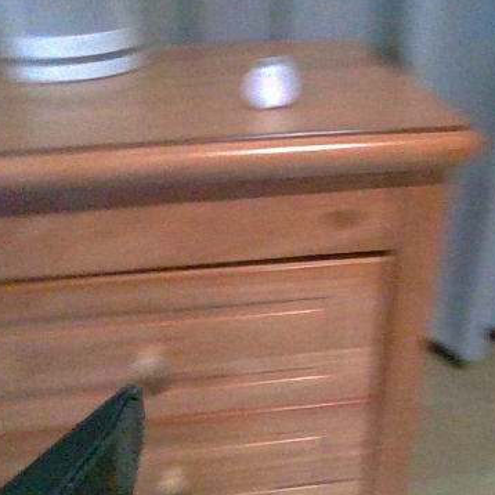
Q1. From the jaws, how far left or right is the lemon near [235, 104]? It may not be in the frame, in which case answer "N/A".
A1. N/A

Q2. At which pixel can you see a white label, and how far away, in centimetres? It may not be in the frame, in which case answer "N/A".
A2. N/A

